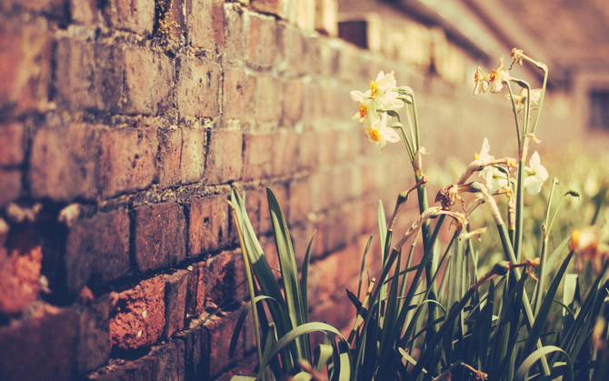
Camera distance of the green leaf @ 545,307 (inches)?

Close to 38.6 inches.

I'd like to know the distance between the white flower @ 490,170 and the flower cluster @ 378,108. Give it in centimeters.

14.1 centimeters or so.

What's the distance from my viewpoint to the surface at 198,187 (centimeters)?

It's 108.1 centimeters away.

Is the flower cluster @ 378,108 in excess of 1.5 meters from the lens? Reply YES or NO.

NO.

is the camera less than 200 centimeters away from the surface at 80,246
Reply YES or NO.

YES.

